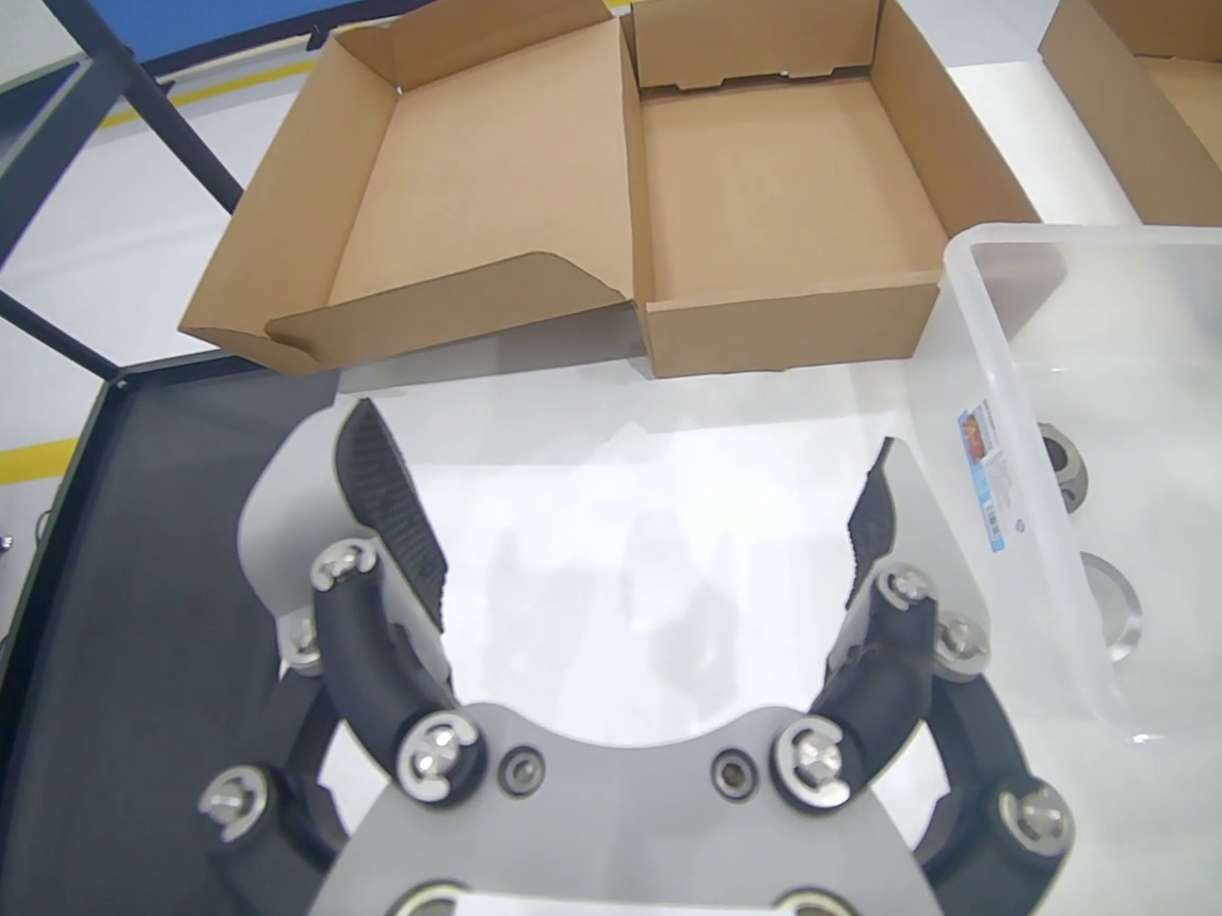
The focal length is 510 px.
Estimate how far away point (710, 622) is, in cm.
23.9
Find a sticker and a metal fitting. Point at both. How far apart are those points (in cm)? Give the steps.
Sticker: at (979, 433), depth ~ 19.9 cm
Metal fitting: at (235, 797), depth ~ 6.6 cm
Gap in the image plane ~ 20.8 cm
Depth gap = 19.9 - 6.6 = 13.3 cm
Straight-line distance = sqrt(gap in the image plane**2 + depth gap**2) = sqrt(20.8**2 + 13.3**2) = 24.7 cm
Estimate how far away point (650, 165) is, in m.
0.379
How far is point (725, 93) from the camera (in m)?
0.410
